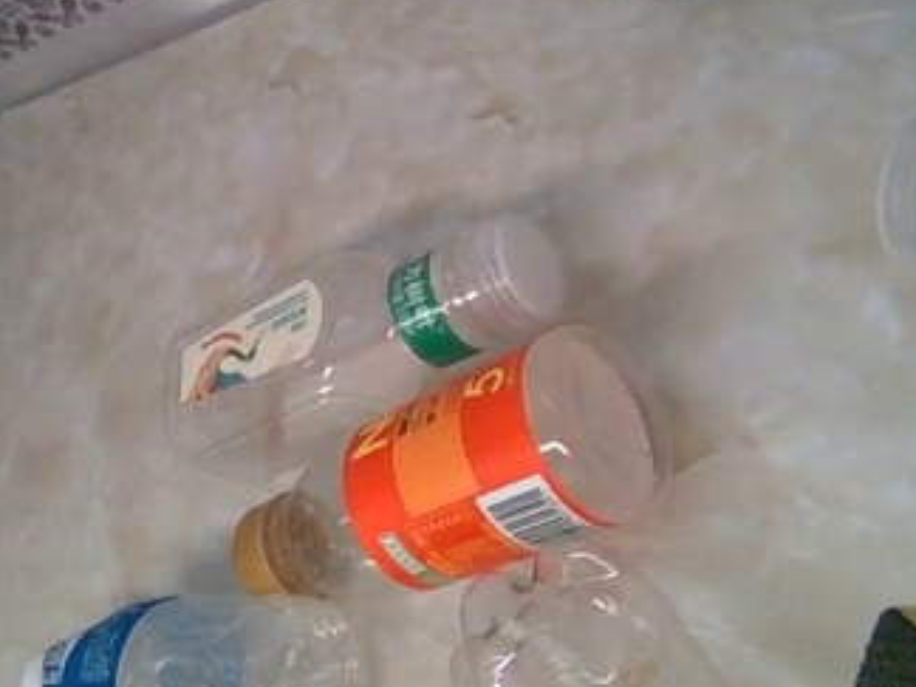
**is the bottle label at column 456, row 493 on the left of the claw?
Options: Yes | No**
No

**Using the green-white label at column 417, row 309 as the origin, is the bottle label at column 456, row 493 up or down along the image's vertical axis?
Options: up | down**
down

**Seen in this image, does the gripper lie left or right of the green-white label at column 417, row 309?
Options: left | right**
left

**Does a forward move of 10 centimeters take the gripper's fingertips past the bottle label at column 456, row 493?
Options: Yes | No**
No

